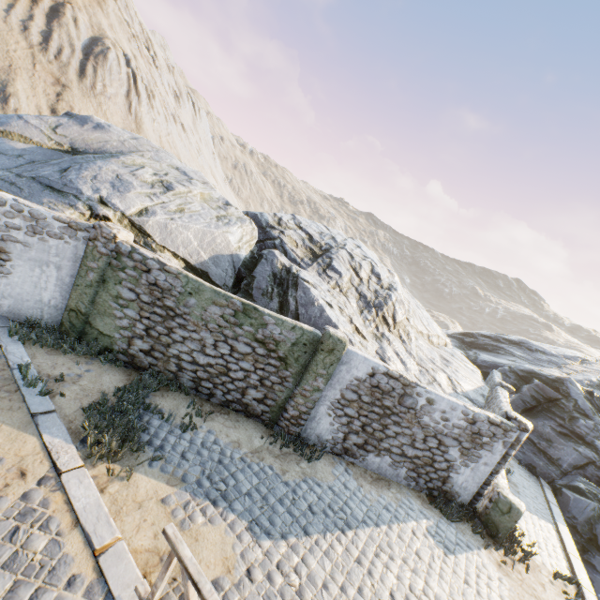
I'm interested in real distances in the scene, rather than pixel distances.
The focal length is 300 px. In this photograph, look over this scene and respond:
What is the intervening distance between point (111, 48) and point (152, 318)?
35.9 m

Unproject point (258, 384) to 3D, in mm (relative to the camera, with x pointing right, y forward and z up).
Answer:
(-1133, 8148, -2304)

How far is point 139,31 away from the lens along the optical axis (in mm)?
49438

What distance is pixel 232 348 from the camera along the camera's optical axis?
313 inches

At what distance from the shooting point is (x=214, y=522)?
5258 mm

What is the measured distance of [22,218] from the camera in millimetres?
7027

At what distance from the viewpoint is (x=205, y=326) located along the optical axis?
7.82m

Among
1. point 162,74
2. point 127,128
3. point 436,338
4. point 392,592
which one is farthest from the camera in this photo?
point 162,74

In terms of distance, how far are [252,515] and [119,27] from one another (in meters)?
50.7

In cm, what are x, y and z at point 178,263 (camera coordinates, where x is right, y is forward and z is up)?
(-398, 984, 118)

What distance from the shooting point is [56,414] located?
5.71 meters

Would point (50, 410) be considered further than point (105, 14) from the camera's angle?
No

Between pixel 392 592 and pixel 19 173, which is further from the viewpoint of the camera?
pixel 19 173

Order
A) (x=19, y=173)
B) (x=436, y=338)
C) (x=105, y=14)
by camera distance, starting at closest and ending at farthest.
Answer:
(x=19, y=173) < (x=436, y=338) < (x=105, y=14)

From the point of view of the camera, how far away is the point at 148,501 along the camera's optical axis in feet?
16.7

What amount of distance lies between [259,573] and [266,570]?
147 mm

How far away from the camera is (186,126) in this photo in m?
46.7

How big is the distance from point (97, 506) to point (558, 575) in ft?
37.7

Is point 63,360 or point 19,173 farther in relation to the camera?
point 19,173

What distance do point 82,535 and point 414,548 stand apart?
6.62 meters

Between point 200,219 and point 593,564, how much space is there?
19814 millimetres

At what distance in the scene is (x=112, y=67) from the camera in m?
28.9

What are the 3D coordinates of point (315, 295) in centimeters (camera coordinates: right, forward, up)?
(54, 1049, 15)
